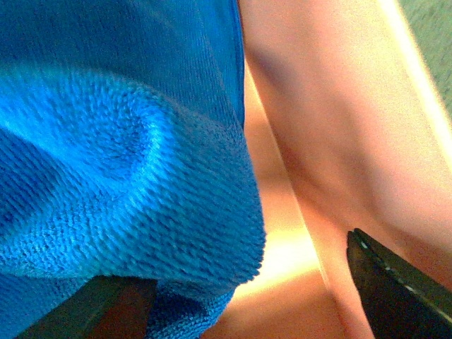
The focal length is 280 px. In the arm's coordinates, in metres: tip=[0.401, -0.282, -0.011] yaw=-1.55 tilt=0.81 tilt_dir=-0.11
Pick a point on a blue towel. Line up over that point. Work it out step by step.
Blue towel: at (120, 162)
Spot straight below the gripper: (248, 236)
Gap right in the image ~ -0.041 m
Gap up in the image ~ 0.017 m
Image right, in the arm's axes = (cos(yaw), sin(yaw)) = (cos(-1.55), sin(-1.55)) = (0.021, -1.000)
Image up, in the arm's axes = (-sin(yaw), cos(yaw)) = (1.000, 0.021)
Move = gap right * image right + gap up * image up = -0.041 * (0.021, -1.000) + 0.017 * (1.000, 0.021) = (0.016, 0.041) m
New position = tip + move = (0.401, -0.282) + (0.016, 0.041) = (0.417, -0.241) m
Length of the move = sqrt(0.016**2 + 0.041**2) = 0.044 m
Lined up before moving (within 0.02 m)? 0.044 >= 0.02, so no
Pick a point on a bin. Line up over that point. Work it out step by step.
Bin: at (332, 120)
Spot straight below the gripper: (248, 236)
Gap right in the image ~ 0.030 m
Gap up in the image ~ 0.042 m
Image right, in the arm's axes = (cos(yaw), sin(yaw)) = (cos(-1.55), sin(-1.55)) = (0.021, -1.000)
Image up, in the arm's axes = (-sin(yaw), cos(yaw)) = (1.000, 0.021)
Move = gap right * image right + gap up * image up = 0.030 * (0.021, -1.000) + 0.042 * (1.000, 0.021) = (0.043, -0.029) m
New position = tip + move = (0.401, -0.282) + (0.043, -0.029) = (0.444, -0.311) m
Length of the move = sqrt(0.043**2 + (-0.029)**2) = 0.052 m
Lined up before moving (within 0.02 m)? 0.052 >= 0.02, so no
